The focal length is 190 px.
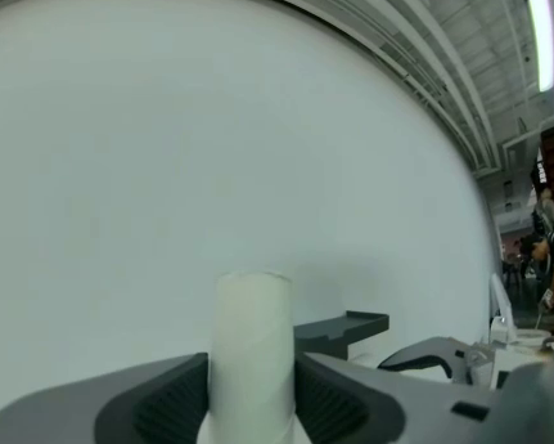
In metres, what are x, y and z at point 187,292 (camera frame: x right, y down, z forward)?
(-0.112, 0.086, 0.214)

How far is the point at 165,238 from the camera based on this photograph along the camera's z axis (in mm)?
222

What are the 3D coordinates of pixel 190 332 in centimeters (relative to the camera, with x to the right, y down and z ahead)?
(-10.7, 13.6, 20.1)

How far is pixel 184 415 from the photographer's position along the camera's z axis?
0.187ft

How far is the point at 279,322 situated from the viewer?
9.8cm

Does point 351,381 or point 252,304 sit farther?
point 252,304

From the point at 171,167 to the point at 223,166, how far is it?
0.248 feet

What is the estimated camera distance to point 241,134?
0.324 metres

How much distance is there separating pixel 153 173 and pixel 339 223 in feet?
1.065

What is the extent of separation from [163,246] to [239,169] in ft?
0.533

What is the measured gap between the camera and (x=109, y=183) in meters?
0.210

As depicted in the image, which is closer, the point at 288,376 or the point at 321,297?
the point at 288,376

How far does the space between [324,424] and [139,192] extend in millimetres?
297

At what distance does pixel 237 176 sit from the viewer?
0.295 metres

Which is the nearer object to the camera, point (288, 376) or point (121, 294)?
point (288, 376)

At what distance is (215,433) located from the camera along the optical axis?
0.227ft

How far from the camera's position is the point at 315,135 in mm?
414
